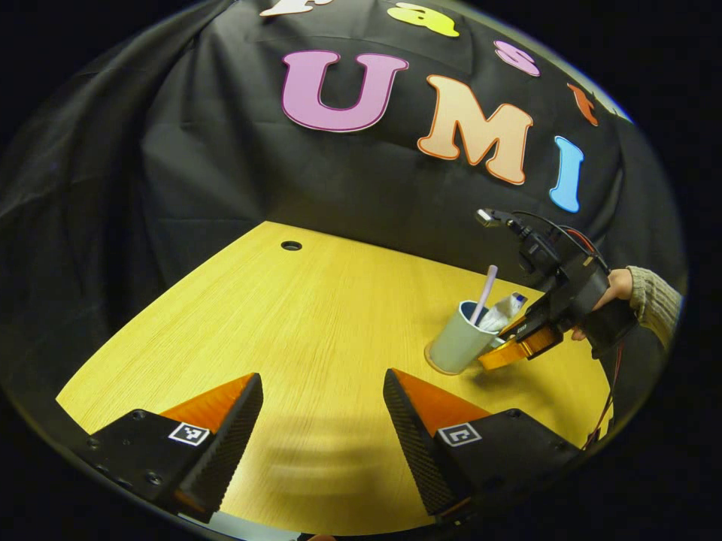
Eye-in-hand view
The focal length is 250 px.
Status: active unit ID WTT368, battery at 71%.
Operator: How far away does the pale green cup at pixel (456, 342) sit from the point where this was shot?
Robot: 29.7 centimeters
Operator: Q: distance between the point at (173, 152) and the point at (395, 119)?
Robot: 59.1 centimeters
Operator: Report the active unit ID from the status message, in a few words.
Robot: WTT368
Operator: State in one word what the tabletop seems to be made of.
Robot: Wood
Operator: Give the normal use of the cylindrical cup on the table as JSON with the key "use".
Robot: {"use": "holding drinks or small items"}
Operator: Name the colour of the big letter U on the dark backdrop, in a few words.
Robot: Pinkish purple
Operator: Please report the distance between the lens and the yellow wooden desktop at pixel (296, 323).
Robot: 34.0 centimeters
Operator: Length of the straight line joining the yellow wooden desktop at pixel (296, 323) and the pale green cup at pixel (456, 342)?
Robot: 23.2 centimeters
